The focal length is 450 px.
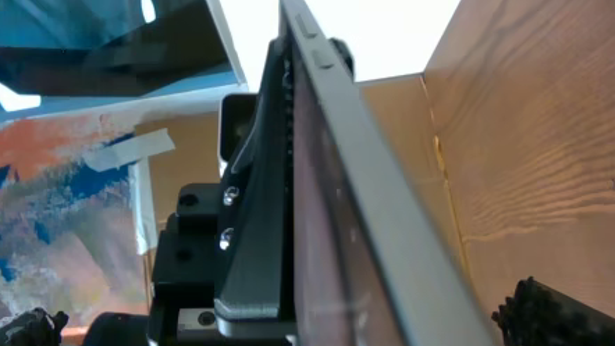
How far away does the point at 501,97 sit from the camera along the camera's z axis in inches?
24.40

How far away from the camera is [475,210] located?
77.3 centimetres

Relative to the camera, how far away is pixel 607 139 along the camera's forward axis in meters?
0.431

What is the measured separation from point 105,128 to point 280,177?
891 millimetres

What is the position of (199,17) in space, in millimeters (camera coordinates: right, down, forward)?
(-178, -257, 728)

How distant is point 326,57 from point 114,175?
873mm

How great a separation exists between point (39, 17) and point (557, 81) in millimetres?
725

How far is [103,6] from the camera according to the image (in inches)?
26.63

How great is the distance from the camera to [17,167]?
878 mm

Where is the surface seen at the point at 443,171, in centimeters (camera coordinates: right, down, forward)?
(25.7, -0.3, 89.3)

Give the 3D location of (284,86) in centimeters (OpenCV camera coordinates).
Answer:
(-0.6, -2.3, 12.0)

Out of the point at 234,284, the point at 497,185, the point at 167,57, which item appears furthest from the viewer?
the point at 167,57

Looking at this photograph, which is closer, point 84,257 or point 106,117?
point 84,257

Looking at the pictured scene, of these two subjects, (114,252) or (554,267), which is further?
(114,252)

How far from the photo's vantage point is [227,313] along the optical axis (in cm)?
12.6

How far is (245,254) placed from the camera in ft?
0.411

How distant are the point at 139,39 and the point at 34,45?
0.603ft

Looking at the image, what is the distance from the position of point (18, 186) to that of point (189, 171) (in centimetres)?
35.5

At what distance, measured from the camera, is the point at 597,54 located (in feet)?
1.390

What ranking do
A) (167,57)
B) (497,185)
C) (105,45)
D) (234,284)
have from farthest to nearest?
1. (167,57)
2. (105,45)
3. (497,185)
4. (234,284)

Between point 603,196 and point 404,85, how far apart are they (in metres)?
0.535

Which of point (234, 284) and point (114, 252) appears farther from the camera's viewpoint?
point (114, 252)

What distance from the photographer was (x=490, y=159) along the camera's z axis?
0.685 metres
